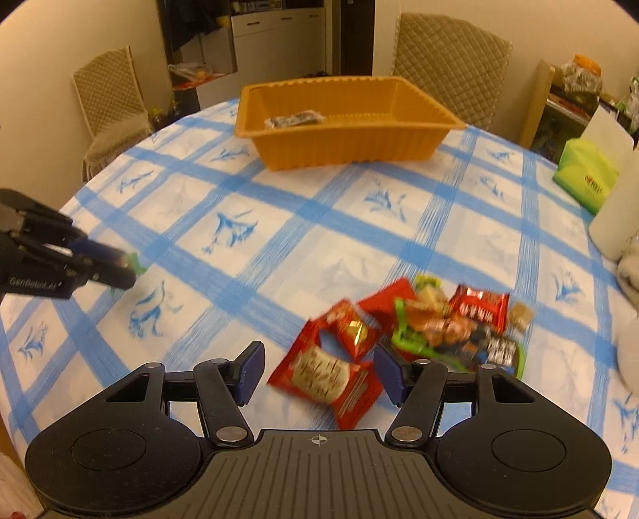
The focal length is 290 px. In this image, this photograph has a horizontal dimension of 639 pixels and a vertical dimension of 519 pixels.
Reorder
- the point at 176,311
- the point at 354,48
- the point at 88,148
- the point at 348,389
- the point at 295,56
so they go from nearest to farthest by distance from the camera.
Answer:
the point at 348,389 → the point at 176,311 → the point at 88,148 → the point at 295,56 → the point at 354,48

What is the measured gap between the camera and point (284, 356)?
0.671 feet

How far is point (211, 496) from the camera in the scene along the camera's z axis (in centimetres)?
3.8

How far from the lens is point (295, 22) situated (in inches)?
76.37

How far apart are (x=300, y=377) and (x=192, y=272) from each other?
145 millimetres

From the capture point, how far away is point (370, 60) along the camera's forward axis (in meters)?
2.422

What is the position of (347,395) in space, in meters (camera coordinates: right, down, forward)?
(0.016, 0.068, 0.162)

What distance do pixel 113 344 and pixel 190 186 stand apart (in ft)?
0.702

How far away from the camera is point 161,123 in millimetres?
1820

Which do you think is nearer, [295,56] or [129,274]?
[129,274]

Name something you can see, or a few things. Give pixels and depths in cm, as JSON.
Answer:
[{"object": "red snack packet", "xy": [326, 373], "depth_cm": 17.0}]

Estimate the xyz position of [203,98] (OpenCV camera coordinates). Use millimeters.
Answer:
(-846, -1297, 1782)

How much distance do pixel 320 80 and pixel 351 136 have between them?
19.3 centimetres

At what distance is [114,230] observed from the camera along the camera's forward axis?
0.968ft

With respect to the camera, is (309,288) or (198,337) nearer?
(198,337)

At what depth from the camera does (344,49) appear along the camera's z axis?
2.499 m

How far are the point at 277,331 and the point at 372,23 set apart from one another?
10.396 feet

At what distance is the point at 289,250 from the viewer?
0.265 meters
